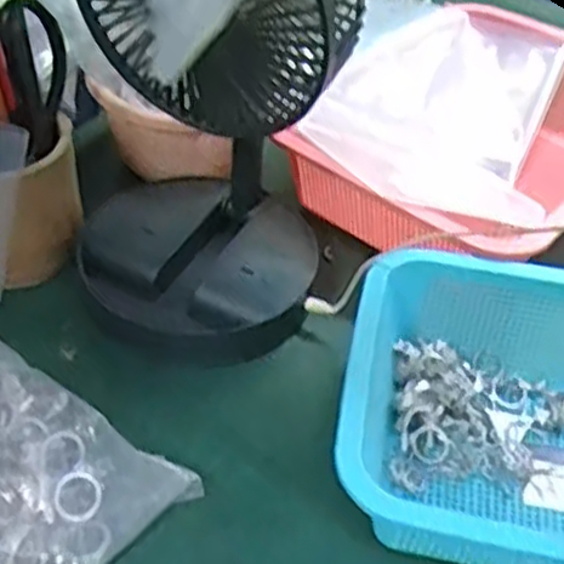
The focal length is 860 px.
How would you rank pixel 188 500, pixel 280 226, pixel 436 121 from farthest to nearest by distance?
pixel 436 121, pixel 280 226, pixel 188 500

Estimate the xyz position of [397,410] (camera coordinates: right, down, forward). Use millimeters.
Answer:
(67, 75, 511)

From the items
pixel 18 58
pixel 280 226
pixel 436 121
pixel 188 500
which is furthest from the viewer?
pixel 436 121

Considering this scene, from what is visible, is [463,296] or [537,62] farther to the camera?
[537,62]

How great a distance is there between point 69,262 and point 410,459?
25.5cm

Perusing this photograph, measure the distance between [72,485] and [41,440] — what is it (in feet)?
0.09

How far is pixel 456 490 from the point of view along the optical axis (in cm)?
48.8

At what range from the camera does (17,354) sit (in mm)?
508

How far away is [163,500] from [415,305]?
186 mm

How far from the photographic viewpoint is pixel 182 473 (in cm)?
46.8

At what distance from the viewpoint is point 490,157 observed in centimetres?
67.1

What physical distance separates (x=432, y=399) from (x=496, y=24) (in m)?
0.37

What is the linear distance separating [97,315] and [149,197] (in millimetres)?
94

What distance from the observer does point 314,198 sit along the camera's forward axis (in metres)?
0.62

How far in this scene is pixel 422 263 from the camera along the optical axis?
51.8cm

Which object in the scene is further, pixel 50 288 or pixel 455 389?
pixel 50 288

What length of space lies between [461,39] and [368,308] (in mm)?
326

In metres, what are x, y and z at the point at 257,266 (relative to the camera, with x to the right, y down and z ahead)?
(-0.016, -0.010, 0.568)

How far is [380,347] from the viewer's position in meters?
0.48

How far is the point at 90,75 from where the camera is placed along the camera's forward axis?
580 millimetres

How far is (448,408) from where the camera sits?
0.51 m

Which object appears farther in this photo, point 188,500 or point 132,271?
point 132,271

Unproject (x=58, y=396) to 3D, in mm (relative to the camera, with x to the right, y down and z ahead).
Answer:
(-124, 63, 480)
